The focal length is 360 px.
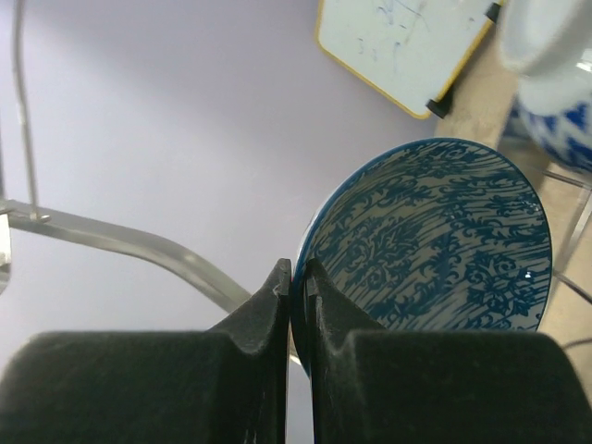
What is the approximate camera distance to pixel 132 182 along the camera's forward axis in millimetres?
640

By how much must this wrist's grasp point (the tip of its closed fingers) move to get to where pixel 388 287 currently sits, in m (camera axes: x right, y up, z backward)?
(0.045, -0.014, -0.032)

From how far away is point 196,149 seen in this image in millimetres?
620

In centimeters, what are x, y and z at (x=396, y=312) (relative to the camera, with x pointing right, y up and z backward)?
(4.7, -4.3, -18.2)

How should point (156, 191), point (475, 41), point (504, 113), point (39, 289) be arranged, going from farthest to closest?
1. point (39, 289)
2. point (156, 191)
3. point (475, 41)
4. point (504, 113)

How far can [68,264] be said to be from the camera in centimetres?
68.0

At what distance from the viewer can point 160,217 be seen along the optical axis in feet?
2.133

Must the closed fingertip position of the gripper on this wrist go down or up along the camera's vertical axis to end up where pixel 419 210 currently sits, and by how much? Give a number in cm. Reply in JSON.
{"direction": "up", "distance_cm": 2.4}

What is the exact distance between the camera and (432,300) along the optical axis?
0.598 ft

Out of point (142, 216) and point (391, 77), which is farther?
point (142, 216)

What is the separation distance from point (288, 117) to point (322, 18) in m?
0.154

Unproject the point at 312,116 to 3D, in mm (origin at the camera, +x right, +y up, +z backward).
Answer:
(16, 181, -592)

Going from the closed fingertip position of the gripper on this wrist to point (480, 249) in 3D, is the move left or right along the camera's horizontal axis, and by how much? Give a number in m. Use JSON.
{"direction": "right", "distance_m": 0.088}

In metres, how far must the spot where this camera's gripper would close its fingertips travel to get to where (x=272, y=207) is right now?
0.486

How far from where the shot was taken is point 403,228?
18.0cm

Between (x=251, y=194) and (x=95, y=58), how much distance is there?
339 millimetres

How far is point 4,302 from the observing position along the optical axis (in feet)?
2.332

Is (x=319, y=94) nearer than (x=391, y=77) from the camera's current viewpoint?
No

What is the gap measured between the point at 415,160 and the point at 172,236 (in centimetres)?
57.4

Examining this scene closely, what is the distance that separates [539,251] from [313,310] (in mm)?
126

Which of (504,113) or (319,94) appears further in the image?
(319,94)

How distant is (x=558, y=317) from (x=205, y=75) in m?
0.575

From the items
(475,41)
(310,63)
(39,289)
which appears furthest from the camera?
(39,289)

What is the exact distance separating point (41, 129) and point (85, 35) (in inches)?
7.02

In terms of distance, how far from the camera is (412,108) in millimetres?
530

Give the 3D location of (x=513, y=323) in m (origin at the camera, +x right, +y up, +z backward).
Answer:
(0.099, -0.045, -0.168)

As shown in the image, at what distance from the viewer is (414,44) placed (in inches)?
17.70
